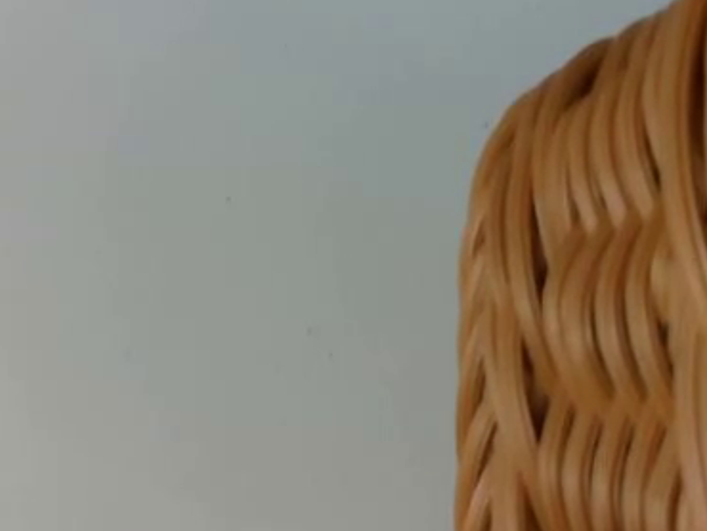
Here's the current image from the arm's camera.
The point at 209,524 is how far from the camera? 13.1 in
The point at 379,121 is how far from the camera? 14.2 in
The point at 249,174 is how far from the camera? 13.6 in
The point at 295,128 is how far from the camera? 13.9 in
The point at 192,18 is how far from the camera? 13.6 in
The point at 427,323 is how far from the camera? 14.2 in
